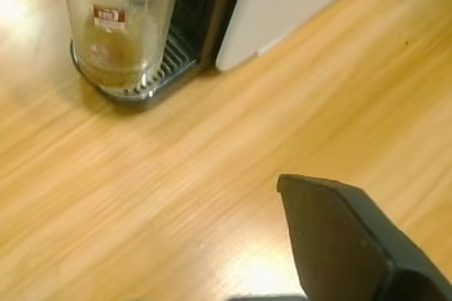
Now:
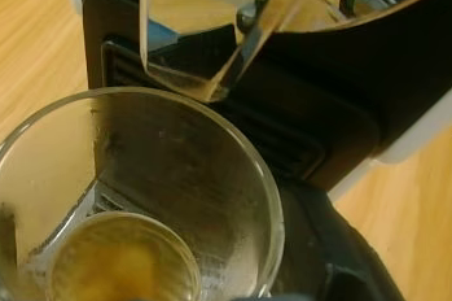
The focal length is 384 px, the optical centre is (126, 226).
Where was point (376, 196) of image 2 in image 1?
[319, 61]
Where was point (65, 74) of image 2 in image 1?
out of view
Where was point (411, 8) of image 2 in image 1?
out of view
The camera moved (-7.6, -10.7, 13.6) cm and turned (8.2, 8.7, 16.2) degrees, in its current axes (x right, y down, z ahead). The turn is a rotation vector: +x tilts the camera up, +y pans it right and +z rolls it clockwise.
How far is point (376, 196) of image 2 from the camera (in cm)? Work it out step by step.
In image 1: (319, 61)
Lens distortion: small
Corrected for the turn = (319, 61) rotated by (-8.2, -8.7, -16.2) degrees = (203, 95)
Disparity in x = 203 - 376 = -173 px
Pixels from centre = 203 - 126 = 77 px
Depth = (focal length · move right - pixels from centre · move ahead) / disparity = (384 · (-7.6) - 77 · 13.6) / (-173) = (-2918.4 - 1047.2) / (-173) = -3965.6 / (-173) = 22.9 cm
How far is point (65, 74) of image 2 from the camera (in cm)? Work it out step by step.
In image 1: out of view, so can't triangulate
Depth by eye ≈ 25.3 cm
